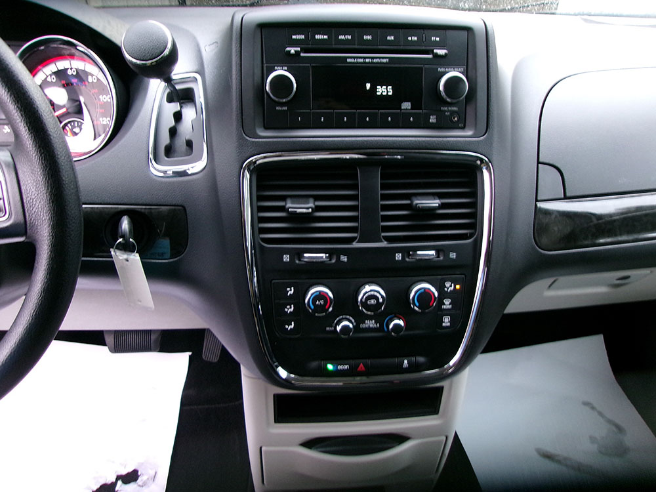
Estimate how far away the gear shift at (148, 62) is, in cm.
43.2
